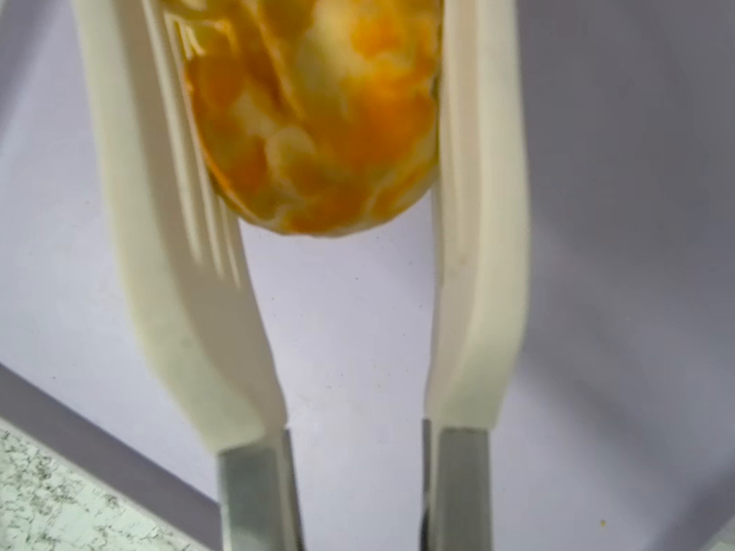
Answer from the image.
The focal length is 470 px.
Input: Camera distance of the spot at [337, 7]? Use a full sentence.
Output: The spot at [337, 7] has a depth from the camera of 0.073 metres.
Input: Camera distance of the flaky golden pastry located at [324, 103]? Use a full sentence.
Output: The flaky golden pastry located at [324, 103] has a depth from the camera of 0.074 metres.
Input: Camera distance of the spot at [671, 494]? Use a full sentence.
Output: The spot at [671, 494] has a depth from the camera of 0.166 metres.
Input: Camera distance of the spot at [368, 380]? Use a full sentence.
Output: The spot at [368, 380] has a depth from the camera of 0.164 metres.
Input: Camera distance of the spot at [413, 79]? Use a full sentence.
Output: The spot at [413, 79] has a depth from the camera of 0.074 metres.
Input: Camera distance of the spot at [507, 368]? Use a full sentence.
Output: The spot at [507, 368] has a depth from the camera of 0.064 metres.
Input: What depth would a depth sensor at the camera report for the spot at [13, 308]? Use a full sentence.
Output: Along the camera's viewing axis, the spot at [13, 308] is 0.167 metres out.
